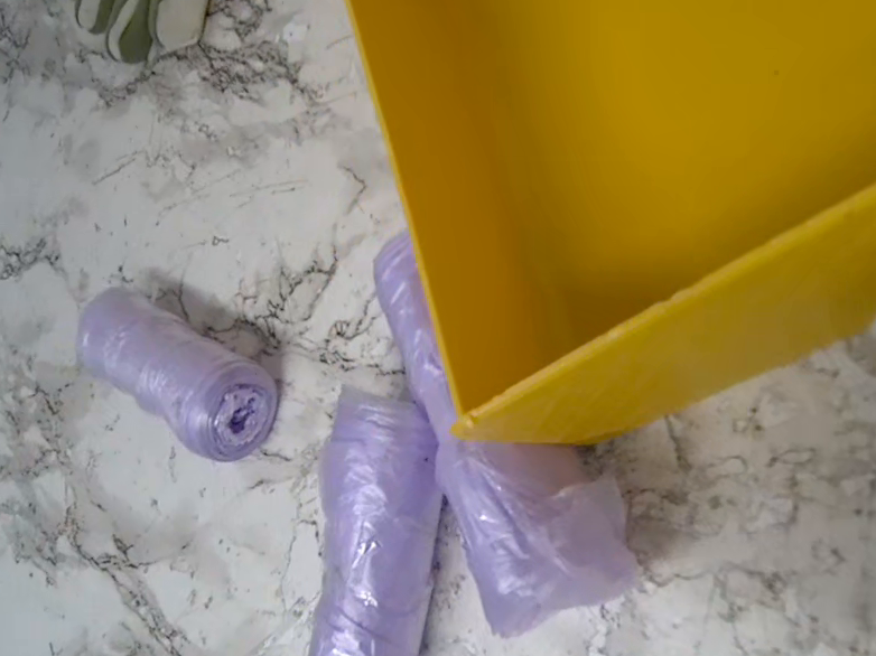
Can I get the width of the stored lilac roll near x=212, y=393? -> 1.2 inches
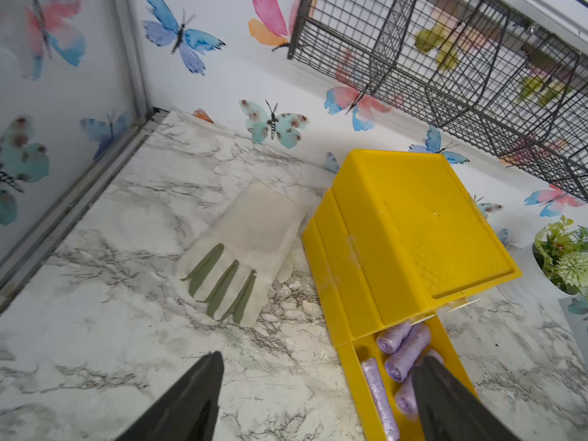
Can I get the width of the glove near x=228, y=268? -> 5.5 inches
